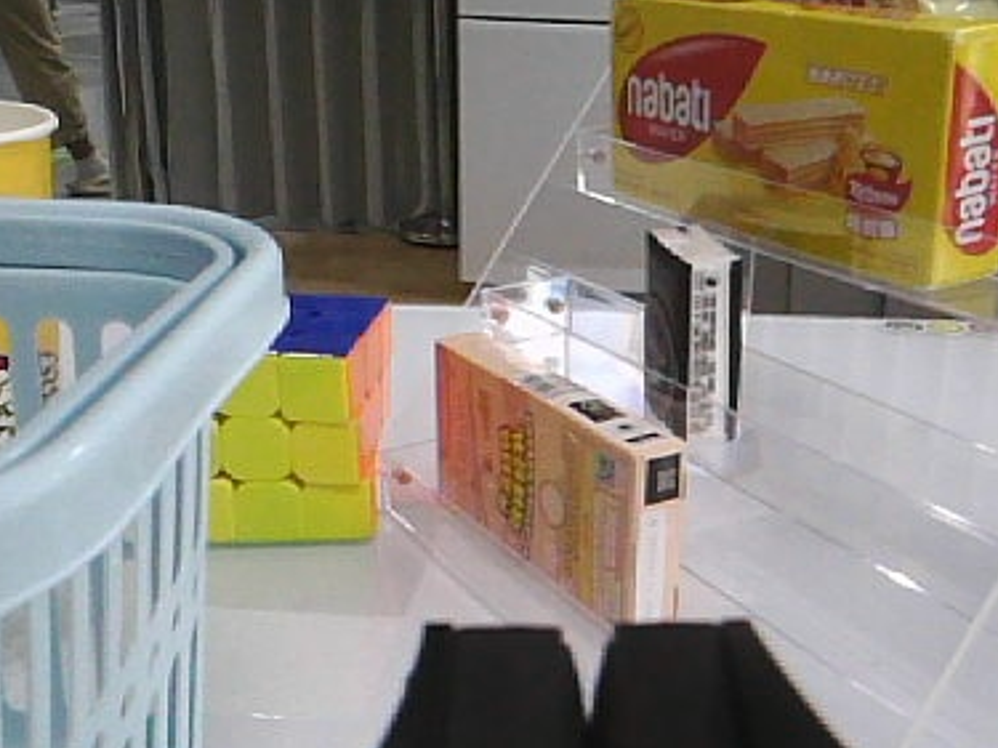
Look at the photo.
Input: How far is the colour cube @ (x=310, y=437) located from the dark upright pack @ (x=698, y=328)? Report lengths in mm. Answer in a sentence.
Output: Measured point to point, the colour cube @ (x=310, y=437) and the dark upright pack @ (x=698, y=328) are 181 millimetres apart.
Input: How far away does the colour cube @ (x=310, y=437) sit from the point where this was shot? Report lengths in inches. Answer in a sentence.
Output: The estimated depth of the colour cube @ (x=310, y=437) from the camera is 22.2 inches.
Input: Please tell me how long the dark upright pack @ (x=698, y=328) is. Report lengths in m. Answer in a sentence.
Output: From one end to the other, the dark upright pack @ (x=698, y=328) is roughly 0.082 metres.
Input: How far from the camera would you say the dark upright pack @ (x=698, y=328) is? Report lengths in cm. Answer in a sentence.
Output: In this image, the depth of the dark upright pack @ (x=698, y=328) is roughly 49.2 centimetres.
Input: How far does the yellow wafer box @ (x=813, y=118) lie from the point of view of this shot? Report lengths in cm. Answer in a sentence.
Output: The range from the camera to the yellow wafer box @ (x=813, y=118) is 49.1 centimetres.
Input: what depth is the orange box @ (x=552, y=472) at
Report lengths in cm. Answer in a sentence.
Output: The camera sees the orange box @ (x=552, y=472) at a depth of 51.9 centimetres.
